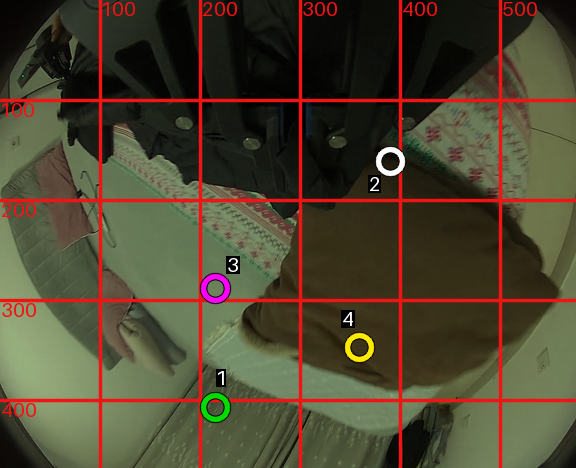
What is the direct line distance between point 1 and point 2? 2.464 m
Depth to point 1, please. 1.639 m
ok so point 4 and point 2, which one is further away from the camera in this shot point 4
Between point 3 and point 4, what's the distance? 0.358 m
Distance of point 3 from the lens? 0.485 m
